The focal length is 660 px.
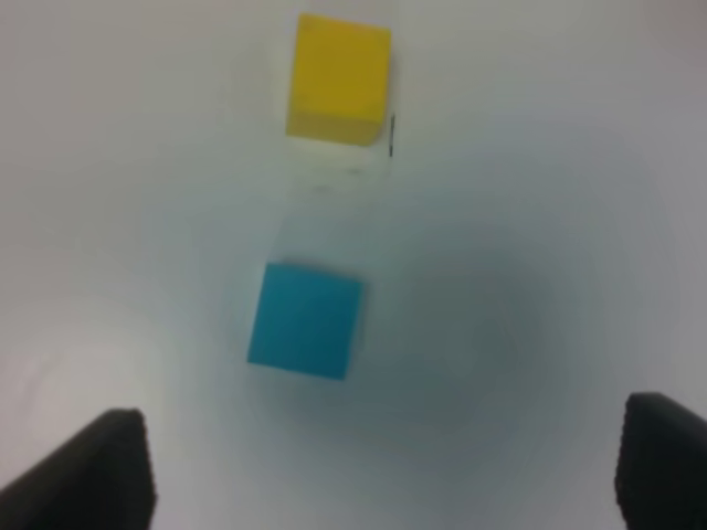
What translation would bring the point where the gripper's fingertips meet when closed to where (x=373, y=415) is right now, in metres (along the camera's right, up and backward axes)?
(0.006, -0.035, -0.179)

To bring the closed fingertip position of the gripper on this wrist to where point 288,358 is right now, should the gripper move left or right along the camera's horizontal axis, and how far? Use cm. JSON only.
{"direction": "left", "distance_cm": 2.9}

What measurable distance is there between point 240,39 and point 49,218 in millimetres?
116

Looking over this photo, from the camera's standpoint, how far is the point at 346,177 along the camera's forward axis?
0.309 m

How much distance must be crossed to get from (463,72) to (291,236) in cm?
11.6

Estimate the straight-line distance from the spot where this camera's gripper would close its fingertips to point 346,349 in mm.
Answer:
145

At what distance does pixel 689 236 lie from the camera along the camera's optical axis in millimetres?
329

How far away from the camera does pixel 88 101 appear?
0.294 meters

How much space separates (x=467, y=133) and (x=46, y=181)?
19.1 cm

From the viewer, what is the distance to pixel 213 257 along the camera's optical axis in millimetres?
295

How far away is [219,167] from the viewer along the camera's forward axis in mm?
300

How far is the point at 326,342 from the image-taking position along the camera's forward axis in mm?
263

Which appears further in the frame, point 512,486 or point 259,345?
point 512,486

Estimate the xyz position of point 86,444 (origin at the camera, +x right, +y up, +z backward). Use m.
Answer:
(-0.040, -0.026, -0.101)

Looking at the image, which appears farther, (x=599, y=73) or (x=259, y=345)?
(x=599, y=73)

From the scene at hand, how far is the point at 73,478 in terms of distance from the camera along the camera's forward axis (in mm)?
92

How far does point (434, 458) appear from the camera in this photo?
0.986 feet

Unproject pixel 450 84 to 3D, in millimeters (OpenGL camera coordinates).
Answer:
(47, 89, -321)

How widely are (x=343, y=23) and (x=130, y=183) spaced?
11.4 centimetres

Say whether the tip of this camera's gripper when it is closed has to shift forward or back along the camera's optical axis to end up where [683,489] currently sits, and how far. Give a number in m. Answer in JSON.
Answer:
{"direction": "back", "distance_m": 0.021}

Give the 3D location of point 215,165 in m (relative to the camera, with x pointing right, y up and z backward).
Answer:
(-0.061, 0.047, -0.299)

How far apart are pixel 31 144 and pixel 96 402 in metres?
0.114

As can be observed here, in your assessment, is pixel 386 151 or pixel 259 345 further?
pixel 386 151

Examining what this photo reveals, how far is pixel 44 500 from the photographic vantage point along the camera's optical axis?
0.087 m

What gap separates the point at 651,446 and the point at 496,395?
204mm
